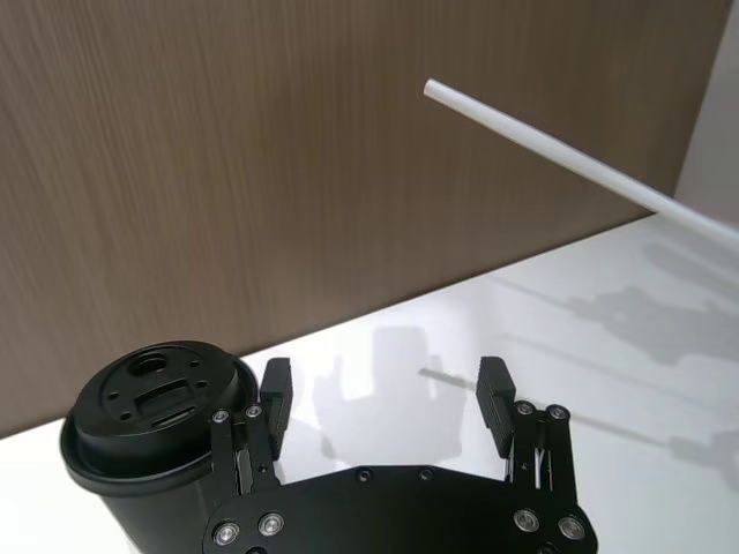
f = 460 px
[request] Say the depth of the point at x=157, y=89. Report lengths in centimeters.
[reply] About 28.9 centimeters
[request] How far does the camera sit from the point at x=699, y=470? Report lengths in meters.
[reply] About 0.308 meters
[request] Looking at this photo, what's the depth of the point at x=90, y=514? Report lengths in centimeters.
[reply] About 27.8 centimeters
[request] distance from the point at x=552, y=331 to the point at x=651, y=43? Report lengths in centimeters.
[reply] About 35.7 centimeters
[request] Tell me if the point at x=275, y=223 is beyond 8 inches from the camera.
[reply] Yes
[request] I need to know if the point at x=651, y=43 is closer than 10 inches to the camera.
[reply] No
